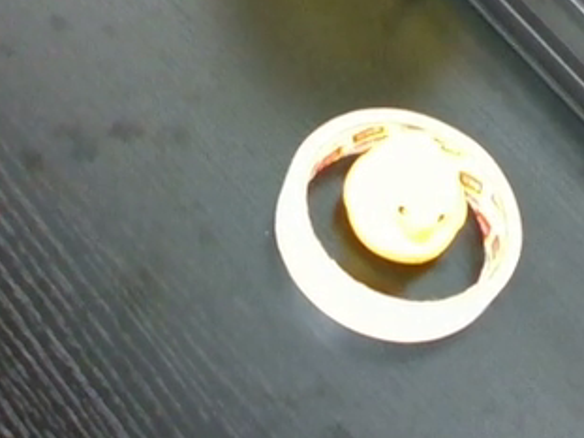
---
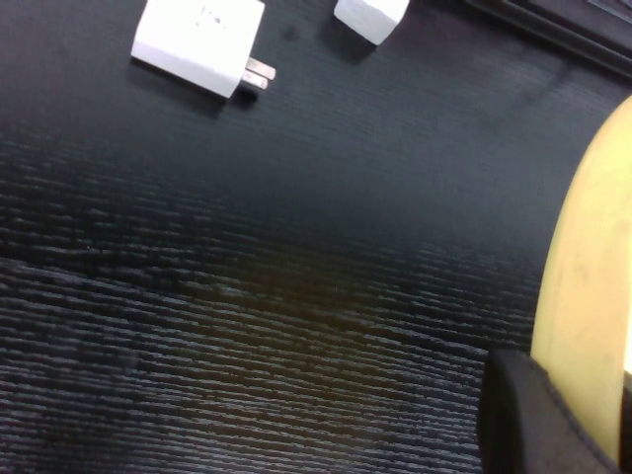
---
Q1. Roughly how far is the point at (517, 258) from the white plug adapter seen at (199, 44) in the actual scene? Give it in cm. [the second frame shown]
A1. 23.0

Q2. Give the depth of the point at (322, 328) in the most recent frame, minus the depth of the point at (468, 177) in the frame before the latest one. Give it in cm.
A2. -13.9

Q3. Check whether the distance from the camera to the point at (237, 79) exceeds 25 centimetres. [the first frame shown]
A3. yes

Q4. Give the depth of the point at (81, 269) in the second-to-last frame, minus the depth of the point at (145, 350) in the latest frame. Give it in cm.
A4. 12.9

